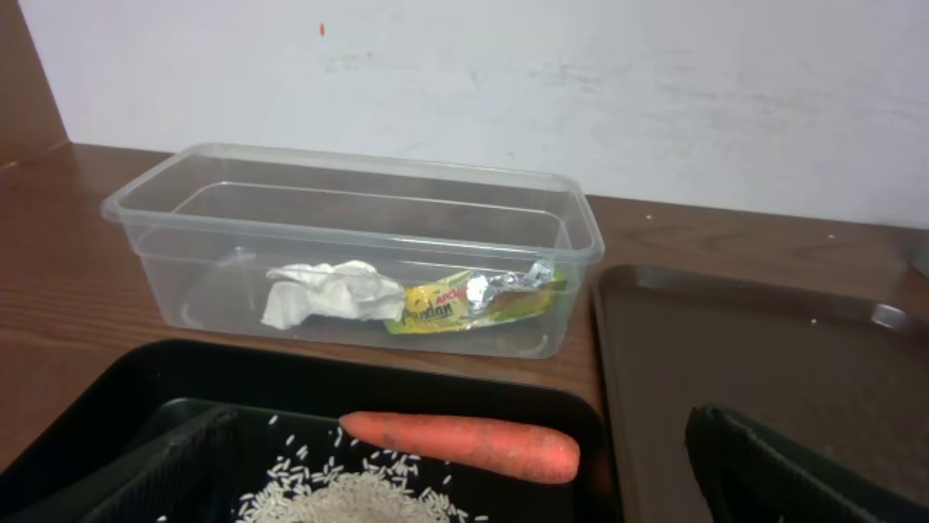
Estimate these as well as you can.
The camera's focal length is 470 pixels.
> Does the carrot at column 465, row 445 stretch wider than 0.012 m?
Yes
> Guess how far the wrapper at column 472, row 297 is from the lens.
Estimated at 31.4 cm.
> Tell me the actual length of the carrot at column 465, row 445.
close to 13.9 cm
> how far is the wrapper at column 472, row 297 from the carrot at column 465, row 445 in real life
The distance is about 9.5 cm.
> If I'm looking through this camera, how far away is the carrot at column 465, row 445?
The depth is 25.9 cm.
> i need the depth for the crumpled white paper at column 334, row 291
About 31.7 cm from the camera.
